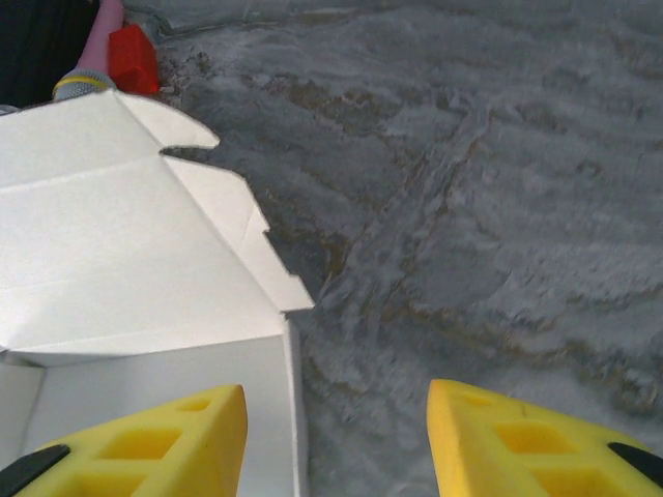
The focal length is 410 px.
- Assume the red block at (132,54) stays where it is. Does the gripper need to move right to align with it?
- no
- Is the white cardboard paper box at (148,290) farther from or closer to the camera than the red block at (132,54)? State which.
- closer
- Gripper fixed: must the white cardboard paper box at (148,290) move left to align with it?
- no
- In the picture, does the path from the red block at (132,54) to the white cardboard paper box at (148,290) go down or up?
- down
